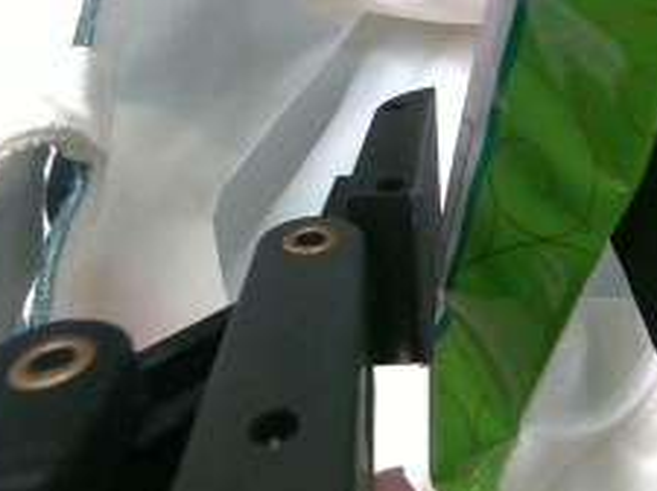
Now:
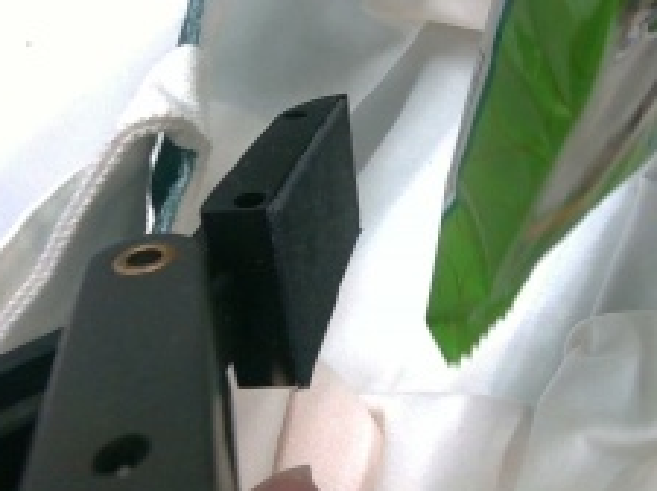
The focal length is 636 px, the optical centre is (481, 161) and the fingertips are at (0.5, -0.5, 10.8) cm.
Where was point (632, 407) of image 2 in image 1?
[579, 397]
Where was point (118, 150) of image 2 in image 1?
out of view
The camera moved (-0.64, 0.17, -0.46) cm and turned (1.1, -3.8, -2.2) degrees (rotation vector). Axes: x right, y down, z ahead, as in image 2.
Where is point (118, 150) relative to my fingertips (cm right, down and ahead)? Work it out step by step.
In image 1: out of view, so can't triangulate
Estimated depth ≈ 9.8 cm
Right of the camera = (x − centre x) × depth / focal length = (118 − 481) × 9.8 / 636 = -5.6 cm
Down from the camera = (y − centre y) × depth / focal length = (150 − 161) × 9.8 / 636 = -0.2 cm
Offset = (right, down, depth) − fingertips = (-5.6, -0.2, 9.8) − (0.5, -0.5, 10.8) = (-6.1, 0.3, -1.0) cm
Between the fingers? no
